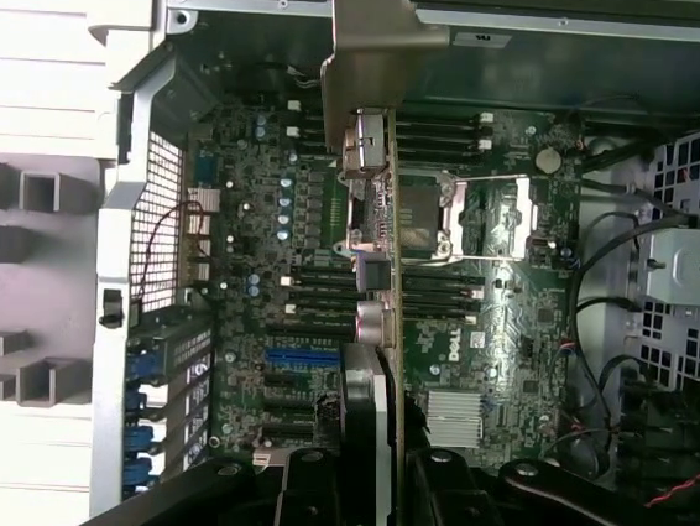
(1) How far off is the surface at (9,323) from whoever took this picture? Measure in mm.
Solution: 402
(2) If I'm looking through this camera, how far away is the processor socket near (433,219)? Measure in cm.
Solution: 38.6
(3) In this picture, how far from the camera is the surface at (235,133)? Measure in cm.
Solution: 38.7
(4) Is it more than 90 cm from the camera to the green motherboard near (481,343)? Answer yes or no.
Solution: No.
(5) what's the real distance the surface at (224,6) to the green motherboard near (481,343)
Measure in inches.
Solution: 11.6
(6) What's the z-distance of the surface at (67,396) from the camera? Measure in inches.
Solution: 15.0
